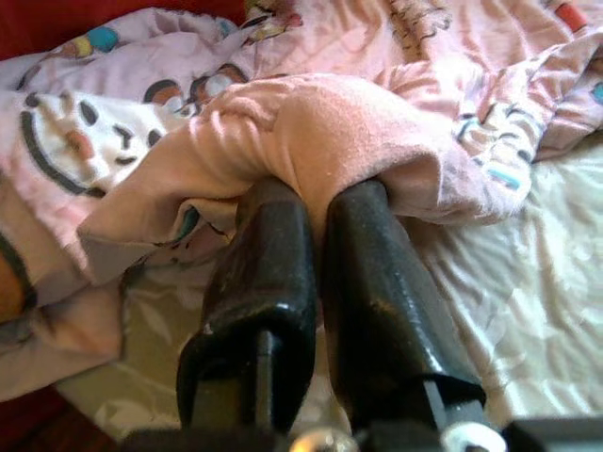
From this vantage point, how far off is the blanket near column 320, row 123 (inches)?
3.3
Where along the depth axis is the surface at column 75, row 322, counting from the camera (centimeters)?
31.8
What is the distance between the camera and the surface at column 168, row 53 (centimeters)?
50.4
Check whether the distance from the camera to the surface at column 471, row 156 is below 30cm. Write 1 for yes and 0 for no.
0
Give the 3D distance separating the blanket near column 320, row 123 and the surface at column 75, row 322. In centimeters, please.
32.4
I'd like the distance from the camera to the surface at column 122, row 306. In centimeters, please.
34.3
